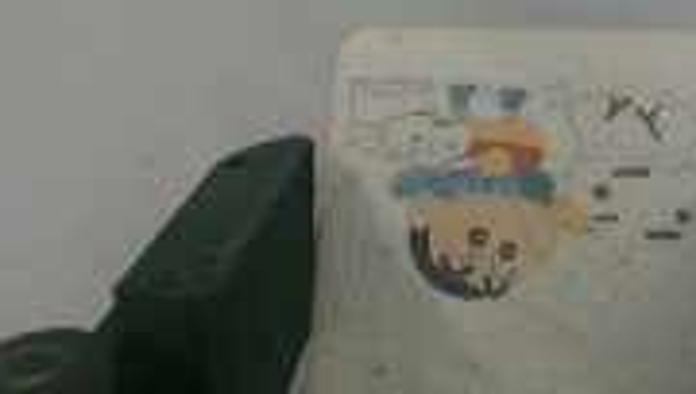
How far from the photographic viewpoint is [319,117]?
0.147 m

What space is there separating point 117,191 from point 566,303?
0.086 m

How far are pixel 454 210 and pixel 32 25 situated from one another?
10.2cm

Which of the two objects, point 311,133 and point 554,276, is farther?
point 311,133

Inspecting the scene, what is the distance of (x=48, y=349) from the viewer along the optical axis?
7.1 cm

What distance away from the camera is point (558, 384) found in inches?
3.29

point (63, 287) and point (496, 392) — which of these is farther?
point (63, 287)

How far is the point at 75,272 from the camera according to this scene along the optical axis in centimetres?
14.2

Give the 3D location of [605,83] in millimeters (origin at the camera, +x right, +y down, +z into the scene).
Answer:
(28, -13, 89)

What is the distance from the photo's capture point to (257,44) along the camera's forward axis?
15.3cm

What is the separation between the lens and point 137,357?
7.0 cm

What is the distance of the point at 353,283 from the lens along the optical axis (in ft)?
0.292

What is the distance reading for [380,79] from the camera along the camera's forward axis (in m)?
0.094

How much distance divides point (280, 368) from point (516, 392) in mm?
23

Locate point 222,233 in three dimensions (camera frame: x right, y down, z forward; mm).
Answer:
(-11, 3, 76)

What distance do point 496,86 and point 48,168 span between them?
0.288 feet

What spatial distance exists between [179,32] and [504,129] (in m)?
0.084

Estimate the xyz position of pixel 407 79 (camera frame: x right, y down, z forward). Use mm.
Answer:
(7, -13, 93)

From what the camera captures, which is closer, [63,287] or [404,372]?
[404,372]

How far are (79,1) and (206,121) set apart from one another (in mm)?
35

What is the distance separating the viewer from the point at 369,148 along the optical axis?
0.092m
